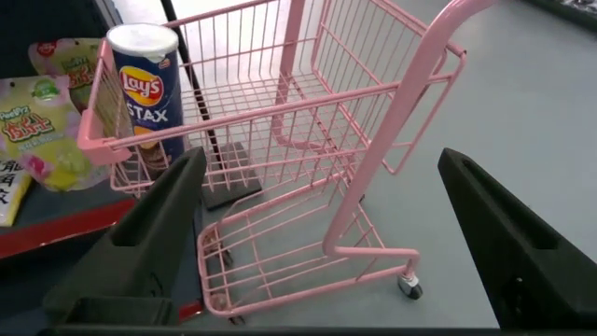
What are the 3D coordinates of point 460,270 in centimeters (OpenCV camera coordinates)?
(54.0, 32.8, 101.0)

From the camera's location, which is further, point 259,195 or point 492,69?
point 492,69

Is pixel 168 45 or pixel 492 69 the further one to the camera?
pixel 492 69

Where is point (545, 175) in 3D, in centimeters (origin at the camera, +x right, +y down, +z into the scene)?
(103.4, 1.8, 127.1)

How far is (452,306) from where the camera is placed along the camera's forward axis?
0.935 m

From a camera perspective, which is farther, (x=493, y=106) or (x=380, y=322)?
(x=493, y=106)

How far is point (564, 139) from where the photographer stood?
1387 millimetres

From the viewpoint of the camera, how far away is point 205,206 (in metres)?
1.147

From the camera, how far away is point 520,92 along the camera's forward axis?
63.00 inches

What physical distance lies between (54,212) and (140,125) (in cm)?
32.2

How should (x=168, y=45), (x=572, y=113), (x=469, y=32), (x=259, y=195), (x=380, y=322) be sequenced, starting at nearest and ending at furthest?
(x=168, y=45), (x=380, y=322), (x=259, y=195), (x=572, y=113), (x=469, y=32)

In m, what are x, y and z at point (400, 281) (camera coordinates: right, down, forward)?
(0.319, 0.338, 0.937)

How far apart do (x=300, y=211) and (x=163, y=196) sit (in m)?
1.045

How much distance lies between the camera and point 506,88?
1.625 meters

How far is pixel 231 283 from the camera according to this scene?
36.66 inches

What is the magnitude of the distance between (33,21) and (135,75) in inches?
16.78

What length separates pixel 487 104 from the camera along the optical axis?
1.547 metres

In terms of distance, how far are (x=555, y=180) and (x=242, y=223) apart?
126.5 cm

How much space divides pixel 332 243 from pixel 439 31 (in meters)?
0.416

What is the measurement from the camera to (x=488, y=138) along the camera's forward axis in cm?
139.7

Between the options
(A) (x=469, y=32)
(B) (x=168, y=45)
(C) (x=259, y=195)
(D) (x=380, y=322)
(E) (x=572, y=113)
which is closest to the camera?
(B) (x=168, y=45)

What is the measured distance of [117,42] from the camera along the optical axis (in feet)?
1.027

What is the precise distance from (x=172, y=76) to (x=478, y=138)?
4.690 ft
